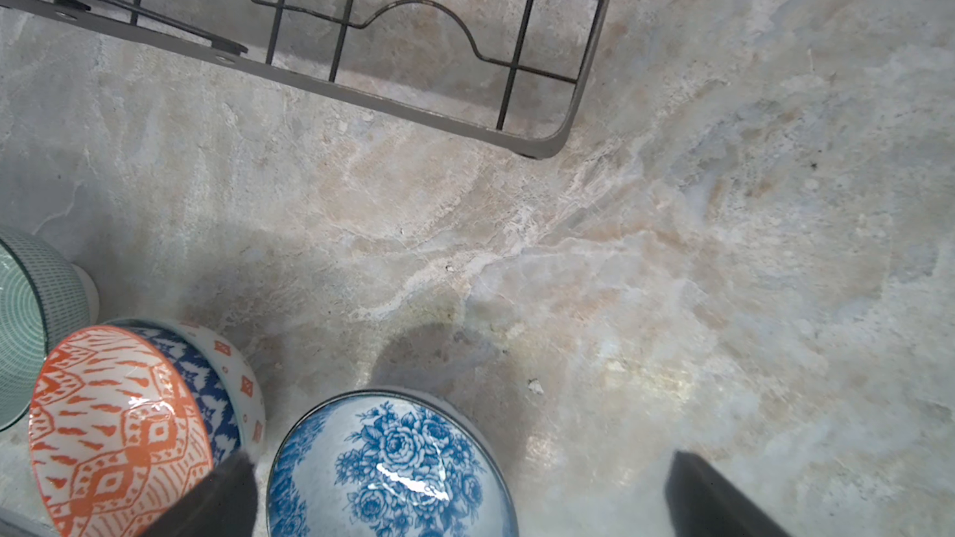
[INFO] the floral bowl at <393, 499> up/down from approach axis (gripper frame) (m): down by 0.145
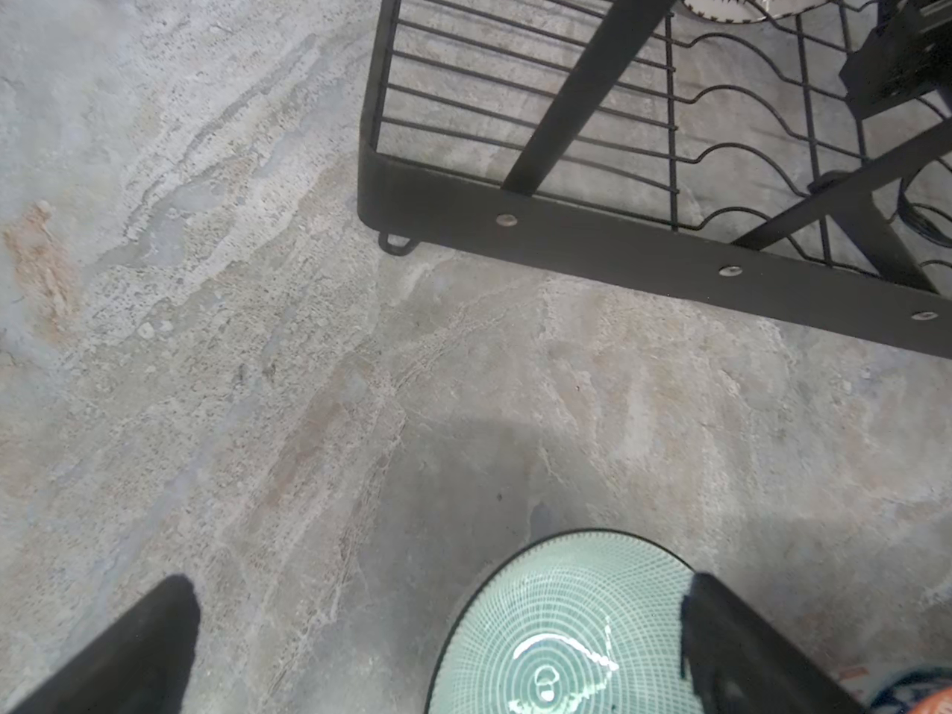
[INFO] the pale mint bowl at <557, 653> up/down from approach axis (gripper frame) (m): down by 0.116
